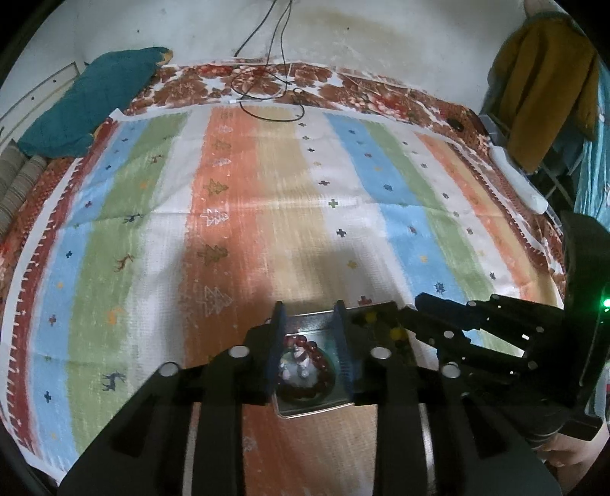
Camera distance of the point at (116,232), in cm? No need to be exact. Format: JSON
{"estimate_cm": 27}
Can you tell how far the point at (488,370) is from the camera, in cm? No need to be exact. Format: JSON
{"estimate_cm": 9}
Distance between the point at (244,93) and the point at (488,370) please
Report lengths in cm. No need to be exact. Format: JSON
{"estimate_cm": 80}
